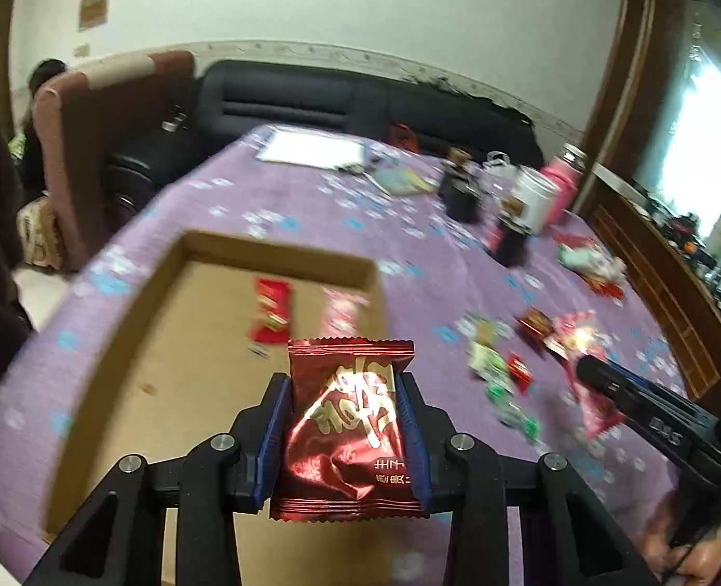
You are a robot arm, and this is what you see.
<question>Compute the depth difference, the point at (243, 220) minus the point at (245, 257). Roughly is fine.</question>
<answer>3in</answer>
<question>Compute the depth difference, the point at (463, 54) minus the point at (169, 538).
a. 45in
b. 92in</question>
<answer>a.</answer>
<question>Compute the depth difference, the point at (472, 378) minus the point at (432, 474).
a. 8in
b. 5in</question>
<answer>a.</answer>
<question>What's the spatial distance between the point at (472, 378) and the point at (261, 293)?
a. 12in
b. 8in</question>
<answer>b.</answer>
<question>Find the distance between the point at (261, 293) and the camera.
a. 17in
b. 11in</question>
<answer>b.</answer>
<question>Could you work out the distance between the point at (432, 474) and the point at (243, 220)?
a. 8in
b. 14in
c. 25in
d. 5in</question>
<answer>b.</answer>
